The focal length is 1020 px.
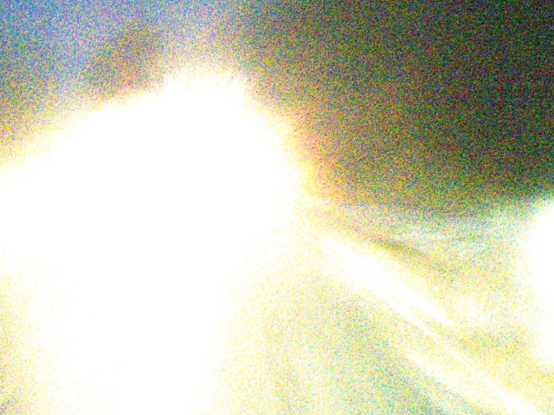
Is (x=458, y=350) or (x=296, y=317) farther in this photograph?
(x=296, y=317)

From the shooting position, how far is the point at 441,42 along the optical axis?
117ft

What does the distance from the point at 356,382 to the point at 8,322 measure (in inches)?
144

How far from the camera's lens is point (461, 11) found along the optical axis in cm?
3563

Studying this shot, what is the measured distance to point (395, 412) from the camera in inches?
244

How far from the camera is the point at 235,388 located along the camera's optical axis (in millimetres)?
6900

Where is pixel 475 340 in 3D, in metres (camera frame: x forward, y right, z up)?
(8.80, 1.69, -1.08)

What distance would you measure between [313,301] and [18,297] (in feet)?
10.6

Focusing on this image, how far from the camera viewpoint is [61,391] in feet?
21.4

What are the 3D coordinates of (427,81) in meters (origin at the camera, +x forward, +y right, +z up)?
(36.03, 5.27, 4.23)

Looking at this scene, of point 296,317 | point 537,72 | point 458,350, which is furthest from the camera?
point 537,72

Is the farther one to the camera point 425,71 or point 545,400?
point 425,71

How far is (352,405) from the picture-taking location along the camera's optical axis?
20.6 ft

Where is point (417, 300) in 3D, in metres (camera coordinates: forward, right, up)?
(11.13, 1.51, -0.95)

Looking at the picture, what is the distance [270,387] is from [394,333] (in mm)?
2581

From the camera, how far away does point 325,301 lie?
11.1m

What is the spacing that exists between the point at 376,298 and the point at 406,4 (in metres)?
26.6

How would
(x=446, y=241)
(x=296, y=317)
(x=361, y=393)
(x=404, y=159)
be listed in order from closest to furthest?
(x=361, y=393), (x=296, y=317), (x=446, y=241), (x=404, y=159)

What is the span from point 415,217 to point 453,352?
49.3 feet

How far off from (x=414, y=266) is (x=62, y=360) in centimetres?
675

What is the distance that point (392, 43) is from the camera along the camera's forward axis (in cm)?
3694

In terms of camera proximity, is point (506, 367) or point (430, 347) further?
point (430, 347)

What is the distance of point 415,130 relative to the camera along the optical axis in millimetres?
35357
